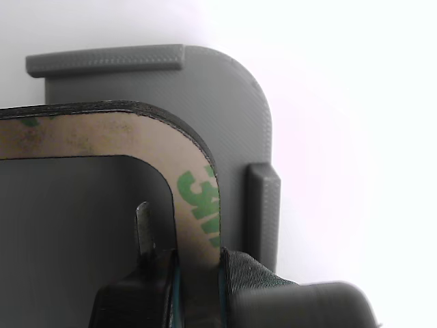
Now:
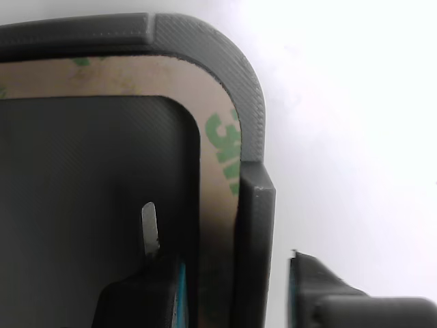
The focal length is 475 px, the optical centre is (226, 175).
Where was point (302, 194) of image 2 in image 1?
[305, 198]
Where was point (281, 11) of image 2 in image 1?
[281, 43]
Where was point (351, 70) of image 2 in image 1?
[341, 90]
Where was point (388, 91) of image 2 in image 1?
[374, 106]
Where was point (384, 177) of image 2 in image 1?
[374, 181]
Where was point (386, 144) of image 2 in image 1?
[374, 153]
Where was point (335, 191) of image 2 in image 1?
[333, 195]
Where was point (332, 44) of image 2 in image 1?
[324, 69]
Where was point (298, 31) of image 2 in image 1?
[296, 59]
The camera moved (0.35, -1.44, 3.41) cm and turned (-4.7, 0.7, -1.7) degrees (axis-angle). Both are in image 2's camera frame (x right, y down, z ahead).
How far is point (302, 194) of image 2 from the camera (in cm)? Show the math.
In image 1: (305, 198)
Lens distortion: small
Without the rotation = (305, 198) rotated by (4.7, -0.7, 1.7) degrees = (299, 161)
Disparity in y = 161 - 194 = -33 px
Pixels from centre = 161 - 175 = -14 px
Depth = (focal length · move down - pixels from centre · move ahead) / disparity = (475 · (-1.44) - (-14) · 3.41) / (-33) = (-684 - (-47.74)) / (-33) = -636.26 / (-33) = 19.3 cm
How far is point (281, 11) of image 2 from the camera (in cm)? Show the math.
In image 1: (281, 43)
Lens distortion: too large to triangulate
Depth by eye ≈ 17.3 cm
